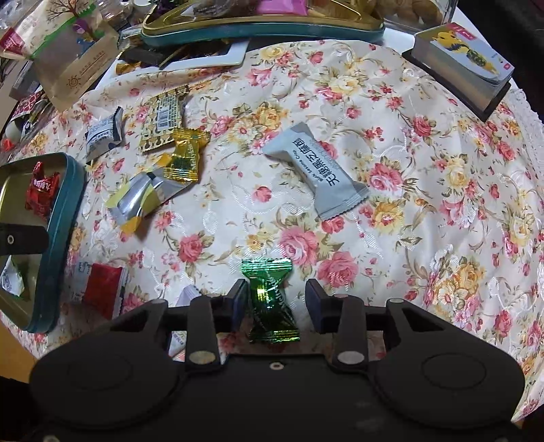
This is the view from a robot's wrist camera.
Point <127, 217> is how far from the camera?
around 176 millimetres
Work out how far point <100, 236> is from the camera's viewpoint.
around 195 millimetres
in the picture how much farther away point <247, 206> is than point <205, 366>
around 133 millimetres
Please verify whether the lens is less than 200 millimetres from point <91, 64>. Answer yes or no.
no
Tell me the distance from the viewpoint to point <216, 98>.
around 224 millimetres
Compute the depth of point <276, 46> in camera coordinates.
around 217 millimetres
